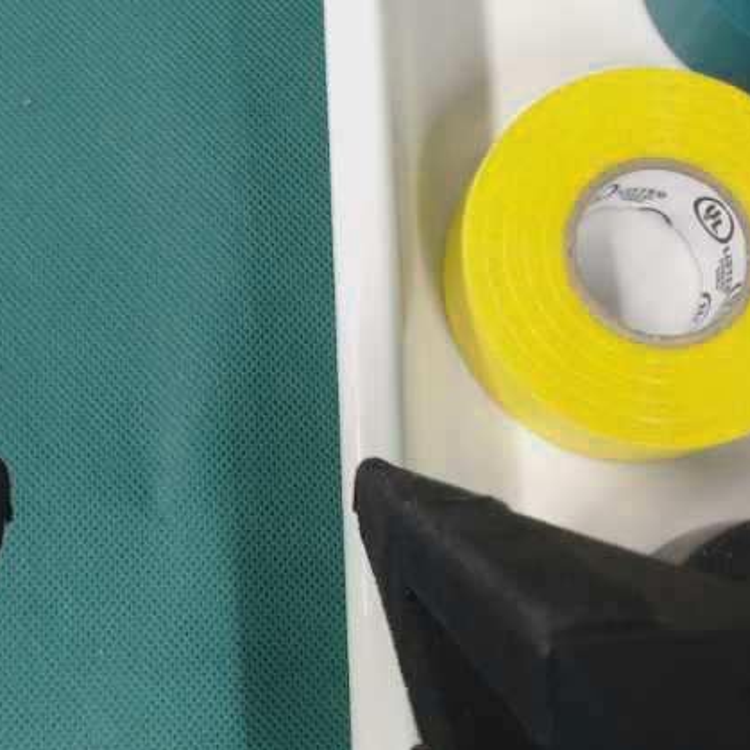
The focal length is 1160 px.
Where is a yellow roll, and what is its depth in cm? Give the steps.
Pixel: (539, 342)
Opposite edges: (616, 70), (616, 457)
Span in the image = 457 − 70 = 387 px
Physical span ≈ 7.4 cm
Depth = focal length × physical span / span in the image = 1160 × 7.4 / 387 = 22.2 cm
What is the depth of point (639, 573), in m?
0.103
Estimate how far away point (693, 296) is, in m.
0.233
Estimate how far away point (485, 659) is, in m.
0.106
